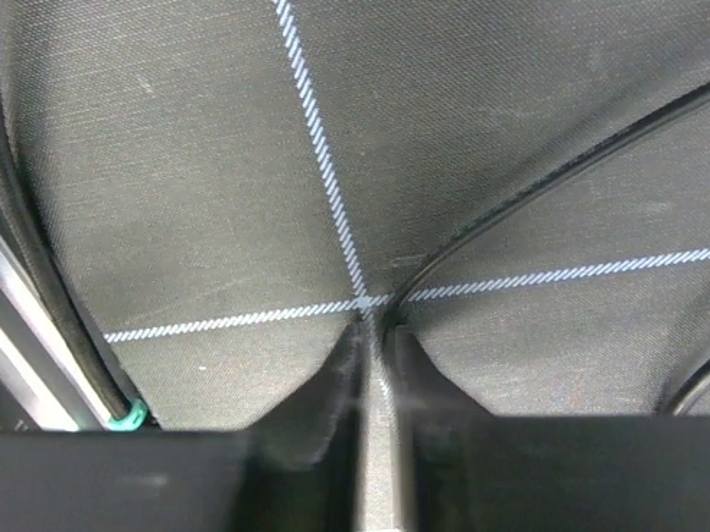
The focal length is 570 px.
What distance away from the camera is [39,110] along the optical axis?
12.4cm

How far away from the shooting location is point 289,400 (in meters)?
0.097

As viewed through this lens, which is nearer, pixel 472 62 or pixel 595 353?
pixel 472 62

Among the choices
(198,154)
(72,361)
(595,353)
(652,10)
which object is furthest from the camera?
(72,361)

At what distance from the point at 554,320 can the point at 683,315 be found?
0.107 feet

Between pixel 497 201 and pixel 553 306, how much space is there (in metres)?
0.034

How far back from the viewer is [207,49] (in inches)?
4.47

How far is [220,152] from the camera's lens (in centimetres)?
12.5

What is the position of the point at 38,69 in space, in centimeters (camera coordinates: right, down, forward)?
(-6.4, -4.0, 11.9)

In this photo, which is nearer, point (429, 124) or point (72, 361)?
point (429, 124)

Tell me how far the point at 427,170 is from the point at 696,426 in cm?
9.6

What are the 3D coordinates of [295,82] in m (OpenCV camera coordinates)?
(-0.012, -0.037, 0.116)

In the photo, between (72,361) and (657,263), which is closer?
(657,263)

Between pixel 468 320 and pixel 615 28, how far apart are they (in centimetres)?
7.5

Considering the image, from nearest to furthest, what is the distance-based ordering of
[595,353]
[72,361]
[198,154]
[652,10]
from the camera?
1. [652,10]
2. [198,154]
3. [595,353]
4. [72,361]

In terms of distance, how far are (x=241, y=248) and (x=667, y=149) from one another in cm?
9.8

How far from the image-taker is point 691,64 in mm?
106

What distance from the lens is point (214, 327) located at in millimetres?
154

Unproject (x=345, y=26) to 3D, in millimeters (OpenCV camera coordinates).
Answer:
(-2, -46, 109)

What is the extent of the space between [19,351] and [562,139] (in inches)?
6.03

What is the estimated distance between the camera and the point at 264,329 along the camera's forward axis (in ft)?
0.501

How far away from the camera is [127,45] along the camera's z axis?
0.114m

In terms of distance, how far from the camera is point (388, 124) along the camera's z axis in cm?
11.9
